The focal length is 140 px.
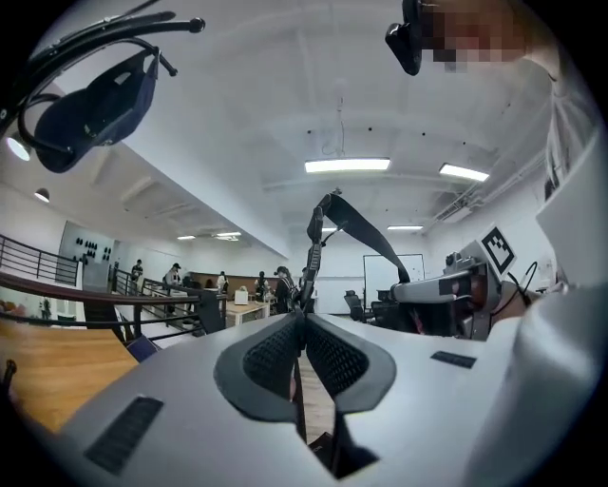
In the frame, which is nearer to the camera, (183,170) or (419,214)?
(183,170)

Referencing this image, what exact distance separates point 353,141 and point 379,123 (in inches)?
21.66

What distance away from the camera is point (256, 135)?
2.114 meters

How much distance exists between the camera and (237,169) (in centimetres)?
222.3

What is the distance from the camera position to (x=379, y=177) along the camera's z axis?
3000 millimetres

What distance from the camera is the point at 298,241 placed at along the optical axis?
578.3cm

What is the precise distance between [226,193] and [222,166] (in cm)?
41.5

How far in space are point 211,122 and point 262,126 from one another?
32.75 inches

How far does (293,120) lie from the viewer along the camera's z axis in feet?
6.196

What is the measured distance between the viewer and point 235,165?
2.172m

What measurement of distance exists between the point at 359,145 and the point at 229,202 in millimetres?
2511

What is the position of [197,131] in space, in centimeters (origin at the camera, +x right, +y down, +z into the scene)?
(-131.0, -139.8, 127.9)

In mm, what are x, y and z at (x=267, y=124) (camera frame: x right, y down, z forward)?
(-572, -1970, 1932)

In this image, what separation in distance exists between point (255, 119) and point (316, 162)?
4.233 ft

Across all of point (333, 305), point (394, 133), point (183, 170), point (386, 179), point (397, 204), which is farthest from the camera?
point (333, 305)

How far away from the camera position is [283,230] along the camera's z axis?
4.818 metres

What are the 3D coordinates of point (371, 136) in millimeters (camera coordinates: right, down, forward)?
(1236, -1904, 2056)

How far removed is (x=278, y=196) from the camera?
12.181ft

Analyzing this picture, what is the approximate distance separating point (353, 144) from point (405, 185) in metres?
1.984

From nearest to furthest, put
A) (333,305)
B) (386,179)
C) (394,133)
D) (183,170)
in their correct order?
(183,170) → (394,133) → (386,179) → (333,305)

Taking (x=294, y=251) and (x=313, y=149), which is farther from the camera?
(x=294, y=251)

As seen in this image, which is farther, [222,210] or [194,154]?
[222,210]

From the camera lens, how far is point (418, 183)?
295.9 centimetres
